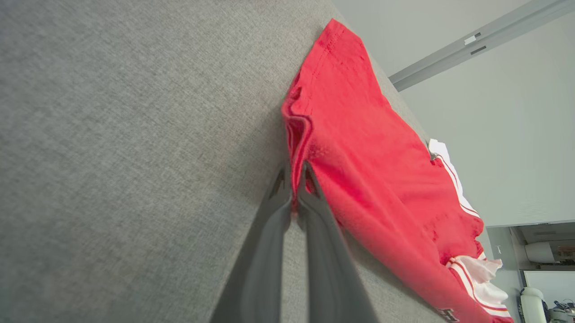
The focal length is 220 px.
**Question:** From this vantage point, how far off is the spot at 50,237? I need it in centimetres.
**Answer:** 7.7 centimetres

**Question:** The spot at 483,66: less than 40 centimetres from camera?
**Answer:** no

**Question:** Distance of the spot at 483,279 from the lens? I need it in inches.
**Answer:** 10.4 inches

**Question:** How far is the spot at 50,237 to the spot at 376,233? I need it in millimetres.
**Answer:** 181 millimetres

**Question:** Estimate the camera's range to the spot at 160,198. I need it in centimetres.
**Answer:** 10.1 centimetres

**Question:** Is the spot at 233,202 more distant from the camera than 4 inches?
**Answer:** yes

